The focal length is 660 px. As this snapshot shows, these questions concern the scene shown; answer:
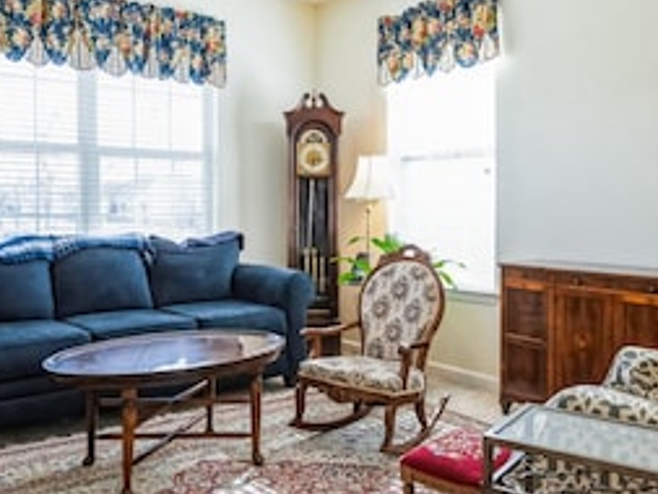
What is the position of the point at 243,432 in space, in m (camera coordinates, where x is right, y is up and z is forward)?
(-0.41, -0.85, 3.14)

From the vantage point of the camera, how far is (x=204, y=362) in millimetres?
2786

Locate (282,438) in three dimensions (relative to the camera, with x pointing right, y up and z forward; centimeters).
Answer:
(-24, -90, 326)

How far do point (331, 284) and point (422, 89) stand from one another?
5.18 ft

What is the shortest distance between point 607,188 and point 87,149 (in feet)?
10.7

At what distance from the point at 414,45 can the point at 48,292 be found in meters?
2.83

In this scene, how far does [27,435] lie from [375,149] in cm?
298

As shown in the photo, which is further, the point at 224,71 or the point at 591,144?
the point at 224,71

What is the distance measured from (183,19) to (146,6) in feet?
0.90

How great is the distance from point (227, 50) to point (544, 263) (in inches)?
110

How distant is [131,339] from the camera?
3231 millimetres

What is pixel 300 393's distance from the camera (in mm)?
3348

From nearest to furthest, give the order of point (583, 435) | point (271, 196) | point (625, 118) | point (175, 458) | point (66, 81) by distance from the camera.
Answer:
point (583, 435) < point (175, 458) < point (625, 118) < point (66, 81) < point (271, 196)

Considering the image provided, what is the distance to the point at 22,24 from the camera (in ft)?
12.9

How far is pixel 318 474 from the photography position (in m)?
2.86

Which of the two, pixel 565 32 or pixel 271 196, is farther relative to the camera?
pixel 271 196

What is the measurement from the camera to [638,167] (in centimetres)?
352

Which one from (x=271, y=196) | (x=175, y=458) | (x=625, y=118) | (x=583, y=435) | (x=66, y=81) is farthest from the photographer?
(x=271, y=196)

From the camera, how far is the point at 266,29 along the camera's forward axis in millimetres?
5135

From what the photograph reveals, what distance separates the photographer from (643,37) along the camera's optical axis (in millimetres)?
3445

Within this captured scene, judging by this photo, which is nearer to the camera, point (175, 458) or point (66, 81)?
point (175, 458)

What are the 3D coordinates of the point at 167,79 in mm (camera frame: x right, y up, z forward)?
(-1163, 1211, 4600)

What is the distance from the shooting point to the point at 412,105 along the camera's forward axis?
4.76 m
